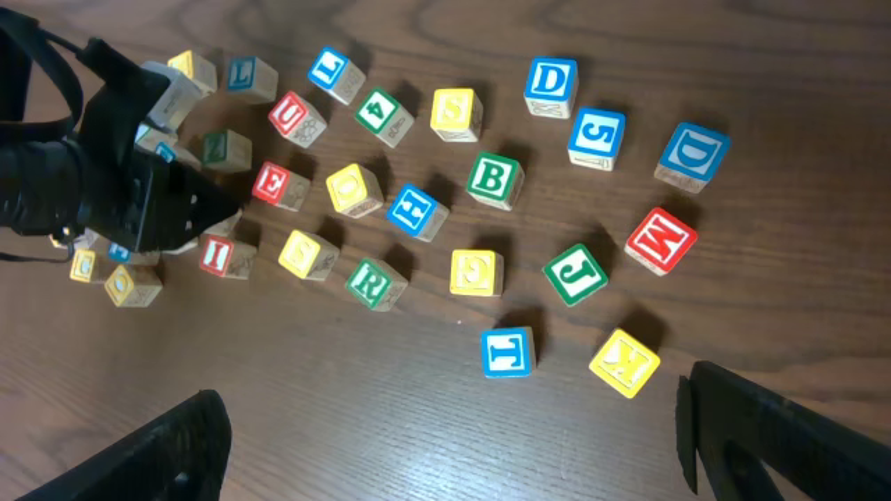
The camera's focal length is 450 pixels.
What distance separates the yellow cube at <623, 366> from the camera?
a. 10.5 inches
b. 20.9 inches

a

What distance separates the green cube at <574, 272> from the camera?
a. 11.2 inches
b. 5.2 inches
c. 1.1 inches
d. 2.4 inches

a

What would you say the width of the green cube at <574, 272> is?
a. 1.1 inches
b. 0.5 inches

a

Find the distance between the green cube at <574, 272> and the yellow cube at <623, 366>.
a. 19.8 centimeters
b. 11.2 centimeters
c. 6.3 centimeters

c

